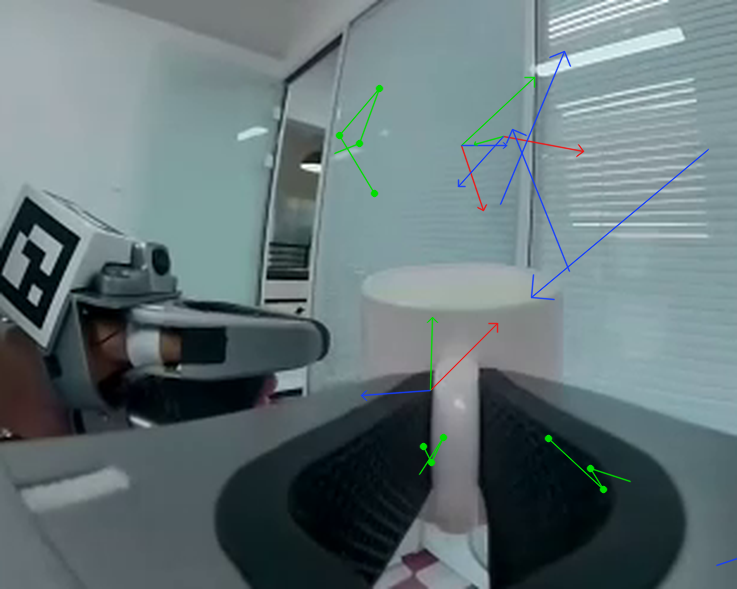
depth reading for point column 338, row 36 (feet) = 6
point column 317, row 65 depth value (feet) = 8
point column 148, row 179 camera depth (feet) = 8
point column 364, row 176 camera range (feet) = 5
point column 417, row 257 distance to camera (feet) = 4
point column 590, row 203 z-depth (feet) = 2
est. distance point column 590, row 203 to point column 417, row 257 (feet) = 2
